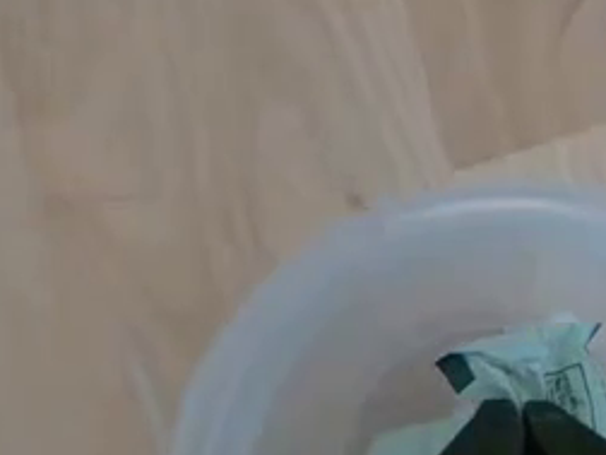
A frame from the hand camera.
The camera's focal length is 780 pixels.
### What's the depth of pixel (x=75, y=398) in this frame (inches)? Roughly is fine.
7

### Depth to pixel (x=352, y=172), please. Give it in inches. Roughly is fine.
7

### Roughly how far is pixel (x=30, y=441) from pixel (x=515, y=422) in the actual scene (inches)? Roughly is fine.
5

### How far off is pixel (x=542, y=90) from whoever took this picture (inches)? Roughly is fine.
7

